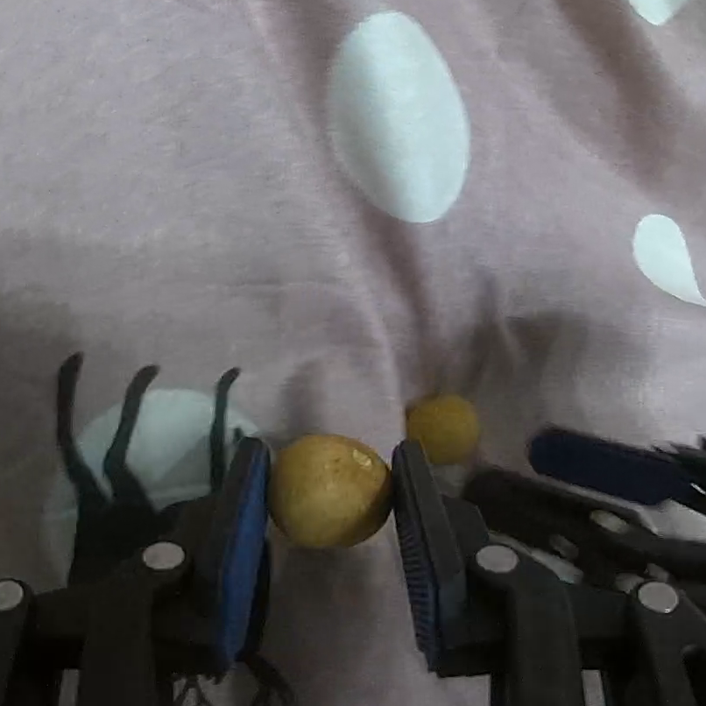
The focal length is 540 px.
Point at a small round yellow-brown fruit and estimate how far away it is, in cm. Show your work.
Position in the image: (328, 497)
Endpoints: (270, 491), (390, 491)
Size in the image = 390 − 270 = 120 px
Real size ≈ 2.5 cm
Distance = focal length × real size ÷ size in the image = 540 × 2.5 ÷ 120 = 11.2 cm
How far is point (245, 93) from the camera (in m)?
0.14
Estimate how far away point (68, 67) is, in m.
0.11
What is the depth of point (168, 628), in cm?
6.7
